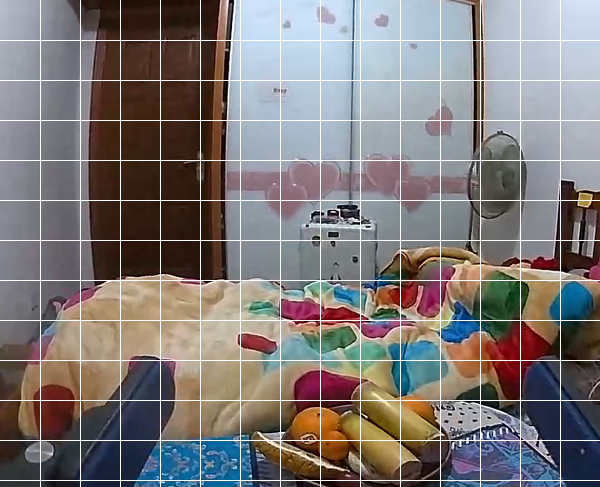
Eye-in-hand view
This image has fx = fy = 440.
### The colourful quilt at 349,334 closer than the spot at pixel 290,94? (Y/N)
Y

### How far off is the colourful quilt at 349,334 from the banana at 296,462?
1.8 ft

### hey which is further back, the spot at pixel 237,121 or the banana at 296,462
The spot at pixel 237,121

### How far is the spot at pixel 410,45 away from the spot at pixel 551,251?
4.5 ft

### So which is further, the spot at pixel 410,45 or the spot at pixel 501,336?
The spot at pixel 410,45

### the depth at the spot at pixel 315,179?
7.6 ft

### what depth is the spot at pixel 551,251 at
5.9 ft

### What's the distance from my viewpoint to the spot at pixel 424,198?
7.8 ft

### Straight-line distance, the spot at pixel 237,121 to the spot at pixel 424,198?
3.7 ft

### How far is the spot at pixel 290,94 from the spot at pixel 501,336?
5.8 ft

